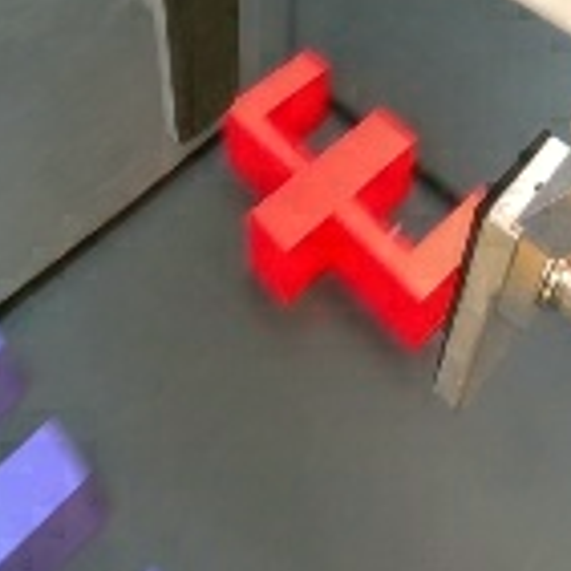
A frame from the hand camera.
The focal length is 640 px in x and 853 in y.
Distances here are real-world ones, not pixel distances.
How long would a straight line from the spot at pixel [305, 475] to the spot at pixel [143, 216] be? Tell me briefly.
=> Around 16.2cm.
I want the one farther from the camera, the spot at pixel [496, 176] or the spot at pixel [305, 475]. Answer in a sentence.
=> That's the spot at pixel [496, 176].
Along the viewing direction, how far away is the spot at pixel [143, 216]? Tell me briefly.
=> Roughly 38.2cm from the viewpoint.
